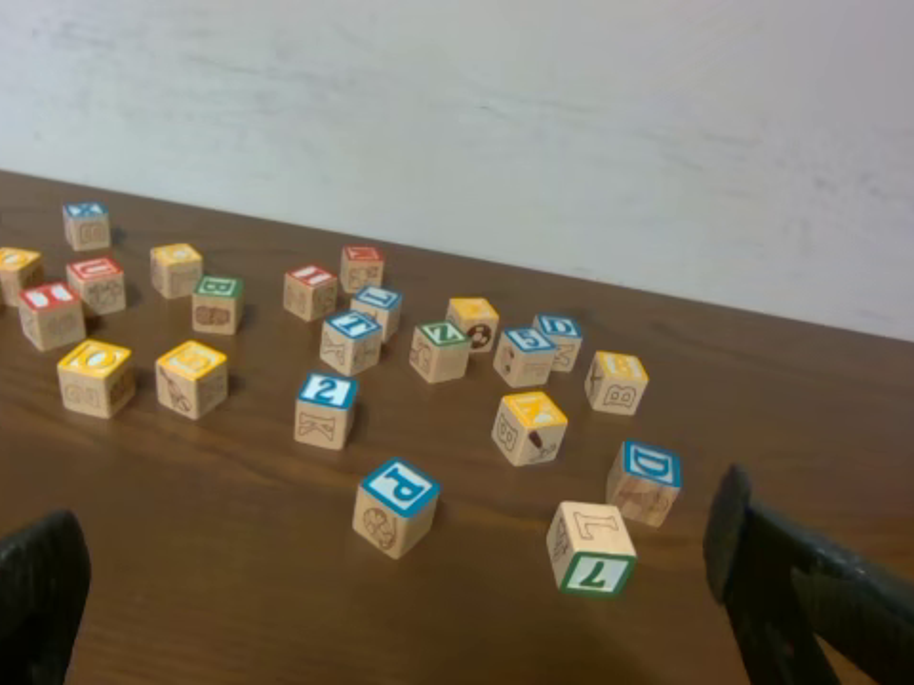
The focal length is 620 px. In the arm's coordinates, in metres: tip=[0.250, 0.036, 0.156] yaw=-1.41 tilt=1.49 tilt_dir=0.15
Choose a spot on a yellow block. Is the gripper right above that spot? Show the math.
Yellow block: pixel (96, 358)
Where the gripper would land: below the image
Offset right in the image ≈ -0.157 m
Offset up in the image ≈ 0.233 m
Image right, in the arm's axes = (cos(yaw), sin(yaw)) = (cos(-1.41), sin(-1.41)) = (0.160, -0.987)
Image up, in the arm's axes = (-sin(yaw), cos(yaw)) = (0.987, 0.160)
Move = offset right × image right + offset up × image up = -0.157 × (0.160, -0.987) + 0.233 × (0.987, 0.160) = (0.205, 0.192) m
Goal = tip + move = (0.250, 0.036) + (0.205, 0.192) = (0.455, 0.228) m
Distance to move = √(0.205² + 0.192²) = 0.281 m
Lined up (within 0.02 m)? 0.281 ≥ 0.02, so no
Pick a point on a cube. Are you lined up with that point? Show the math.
Cube: pixel (532, 421)
Where the gripper would land: below the image
Offset right in the image ≈ 0.096 m
Offset up in the image ≈ 0.227 m
Image right, in the arm's axes = (cos(yaw), sin(yaw)) = (cos(-1.41), sin(-1.41)) = (0.160, -0.987)
Image up, in the arm's axes = (-sin(yaw), cos(yaw)) = (0.987, 0.160)
Move = offset right × image right + offset up × image up = 0.096 × (0.160, -0.987) + 0.227 × (0.987, 0.160) = (0.239, -0.058) m
Goal = tip + move = (0.250, 0.036) + (0.239, -0.058) = (0.489, -0.022) m
Distance to move = √(0.239² + (-0.058)²) = 0.246 m
Lined up (within 0.02 m)? 0.246 ≥ 0.02, so no
